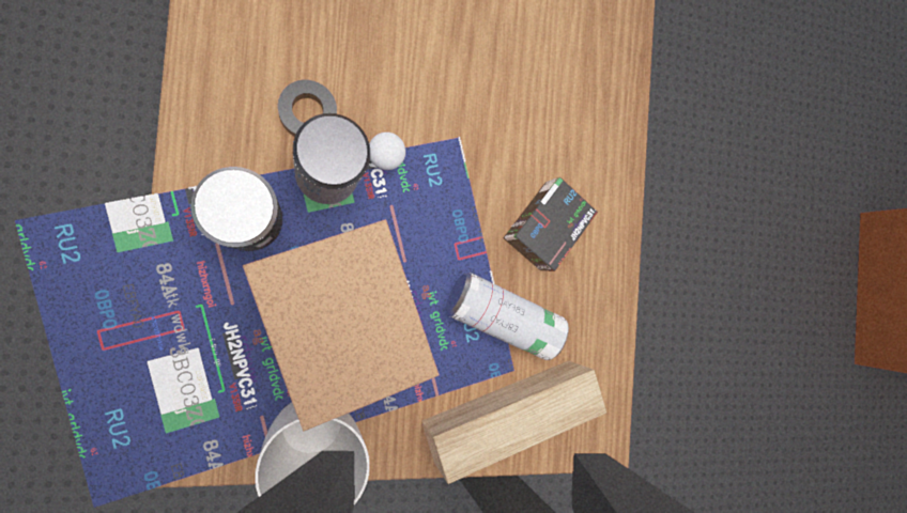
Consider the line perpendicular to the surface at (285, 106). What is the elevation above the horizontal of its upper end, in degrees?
90
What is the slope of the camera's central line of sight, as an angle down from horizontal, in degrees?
74
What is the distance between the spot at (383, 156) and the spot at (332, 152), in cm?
10.4
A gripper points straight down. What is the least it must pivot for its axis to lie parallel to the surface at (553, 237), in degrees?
90
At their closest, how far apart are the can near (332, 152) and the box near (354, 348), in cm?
4.1
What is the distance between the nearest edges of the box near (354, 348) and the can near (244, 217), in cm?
1.9
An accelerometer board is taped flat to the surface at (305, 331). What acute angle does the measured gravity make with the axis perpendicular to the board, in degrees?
0
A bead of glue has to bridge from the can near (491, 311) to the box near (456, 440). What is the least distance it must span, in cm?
2.0
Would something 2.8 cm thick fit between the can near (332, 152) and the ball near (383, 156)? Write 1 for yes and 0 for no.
0
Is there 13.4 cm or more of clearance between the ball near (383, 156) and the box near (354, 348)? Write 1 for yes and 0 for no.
0
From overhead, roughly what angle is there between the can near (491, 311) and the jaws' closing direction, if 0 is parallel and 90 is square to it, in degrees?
24
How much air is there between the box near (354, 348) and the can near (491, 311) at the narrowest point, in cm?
6.6
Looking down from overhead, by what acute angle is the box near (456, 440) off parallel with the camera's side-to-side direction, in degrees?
18
